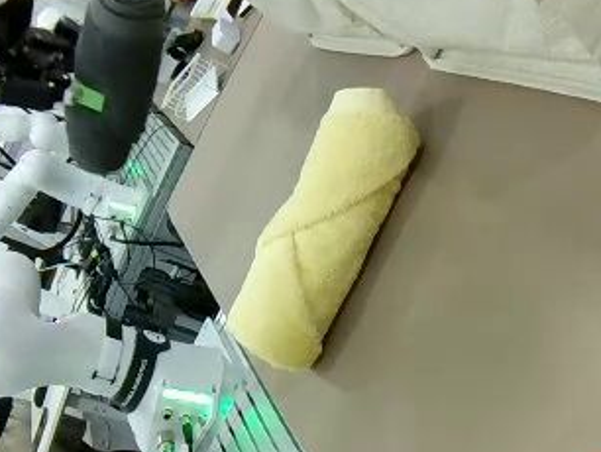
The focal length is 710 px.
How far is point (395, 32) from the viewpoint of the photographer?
534 millimetres

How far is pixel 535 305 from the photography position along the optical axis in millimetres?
384

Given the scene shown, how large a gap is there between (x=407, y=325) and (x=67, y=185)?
1727 mm

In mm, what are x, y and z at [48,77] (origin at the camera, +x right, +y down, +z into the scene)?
(-251, -149, 671)

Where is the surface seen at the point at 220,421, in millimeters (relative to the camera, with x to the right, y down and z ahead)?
(-119, 281, 1009)

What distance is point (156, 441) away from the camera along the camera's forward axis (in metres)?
1.010

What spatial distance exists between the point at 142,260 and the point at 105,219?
0.171m

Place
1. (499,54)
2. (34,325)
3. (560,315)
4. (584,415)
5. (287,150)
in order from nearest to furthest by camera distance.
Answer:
1. (584,415)
2. (560,315)
3. (499,54)
4. (287,150)
5. (34,325)

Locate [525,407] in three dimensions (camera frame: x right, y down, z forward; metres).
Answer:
(0.119, 0.096, 0.359)

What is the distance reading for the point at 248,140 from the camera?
94.3 centimetres

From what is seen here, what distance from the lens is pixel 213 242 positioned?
0.896 metres

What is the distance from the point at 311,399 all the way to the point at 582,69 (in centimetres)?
32.1

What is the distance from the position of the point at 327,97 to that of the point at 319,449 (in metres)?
0.396

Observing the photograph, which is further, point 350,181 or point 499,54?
point 350,181

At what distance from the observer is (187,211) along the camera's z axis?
1.050 m

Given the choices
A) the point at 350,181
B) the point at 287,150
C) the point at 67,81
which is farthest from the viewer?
the point at 287,150

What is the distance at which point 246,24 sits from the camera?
2081 millimetres

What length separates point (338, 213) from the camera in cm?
52.8

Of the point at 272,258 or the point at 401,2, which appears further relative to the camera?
the point at 272,258

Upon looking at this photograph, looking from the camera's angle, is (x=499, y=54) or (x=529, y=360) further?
(x=499, y=54)

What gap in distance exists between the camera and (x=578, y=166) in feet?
1.302

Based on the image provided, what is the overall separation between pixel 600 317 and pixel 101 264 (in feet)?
6.826

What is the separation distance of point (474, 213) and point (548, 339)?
0.407 feet
